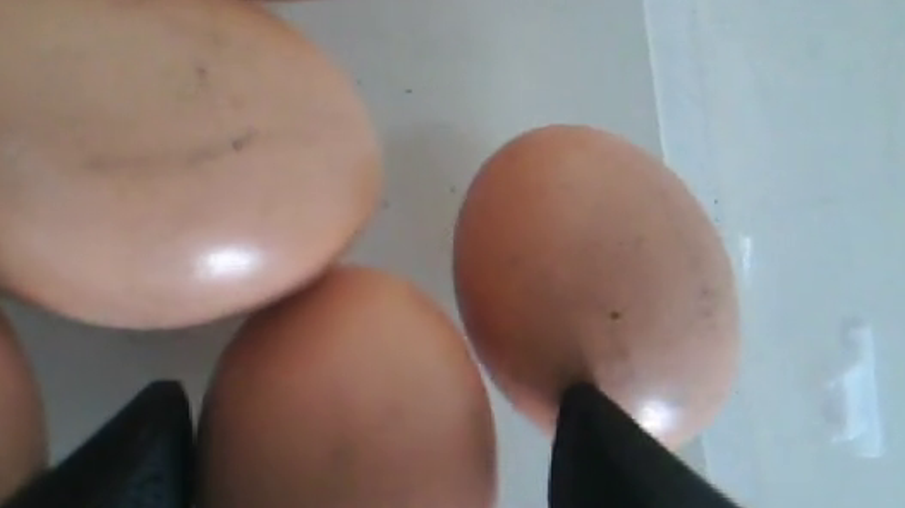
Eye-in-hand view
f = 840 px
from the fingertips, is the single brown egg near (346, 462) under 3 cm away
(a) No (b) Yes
(b)
